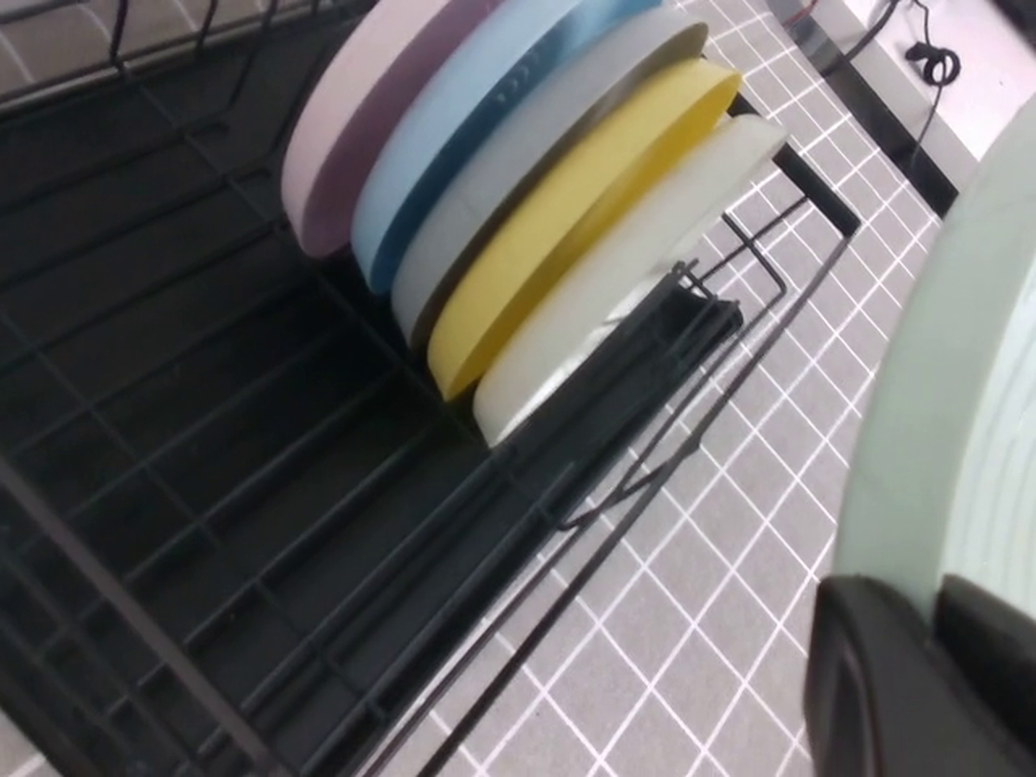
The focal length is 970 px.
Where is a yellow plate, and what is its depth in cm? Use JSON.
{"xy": [624, 157], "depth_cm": 34.9}
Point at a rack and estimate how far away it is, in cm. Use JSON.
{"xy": [256, 538], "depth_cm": 39.3}
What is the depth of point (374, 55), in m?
0.371
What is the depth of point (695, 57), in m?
0.388
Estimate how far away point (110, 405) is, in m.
0.390
